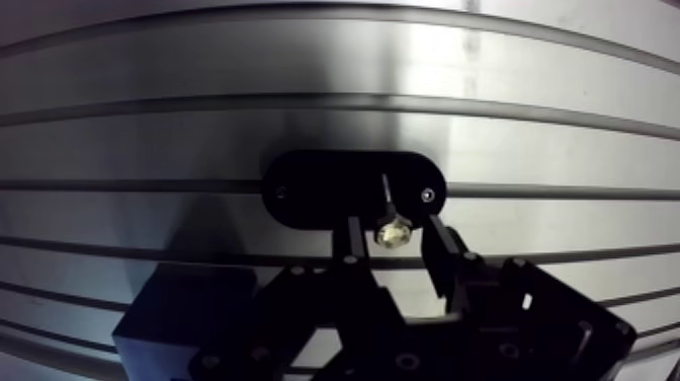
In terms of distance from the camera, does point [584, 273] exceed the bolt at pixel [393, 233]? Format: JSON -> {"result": true}
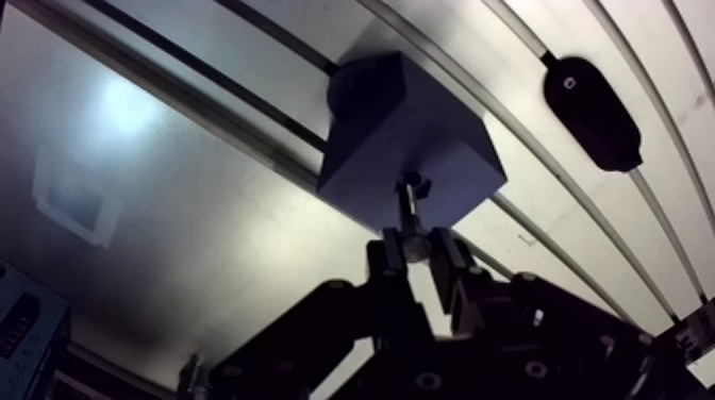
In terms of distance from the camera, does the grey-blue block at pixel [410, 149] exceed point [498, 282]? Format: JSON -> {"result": true}
